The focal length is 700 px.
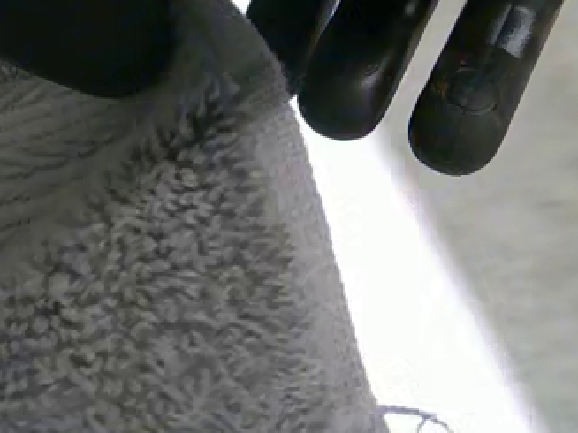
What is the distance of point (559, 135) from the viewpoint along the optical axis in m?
0.582

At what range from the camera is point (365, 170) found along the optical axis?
1.846 feet

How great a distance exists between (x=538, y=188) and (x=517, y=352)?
15.5cm

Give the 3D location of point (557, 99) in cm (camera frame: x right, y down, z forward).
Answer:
(21.8, -9.6, 57.3)

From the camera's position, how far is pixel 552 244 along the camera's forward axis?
0.614m

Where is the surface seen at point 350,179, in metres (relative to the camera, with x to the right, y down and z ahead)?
(0.047, -0.029, 0.538)

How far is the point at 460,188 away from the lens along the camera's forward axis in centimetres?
63.6

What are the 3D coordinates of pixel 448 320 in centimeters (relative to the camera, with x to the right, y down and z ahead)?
(12.5, 8.1, 56.9)

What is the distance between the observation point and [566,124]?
0.577m

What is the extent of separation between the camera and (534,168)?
1.969 feet

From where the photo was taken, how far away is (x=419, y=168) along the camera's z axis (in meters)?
0.643

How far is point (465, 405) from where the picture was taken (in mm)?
535

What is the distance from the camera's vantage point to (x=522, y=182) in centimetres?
60.9
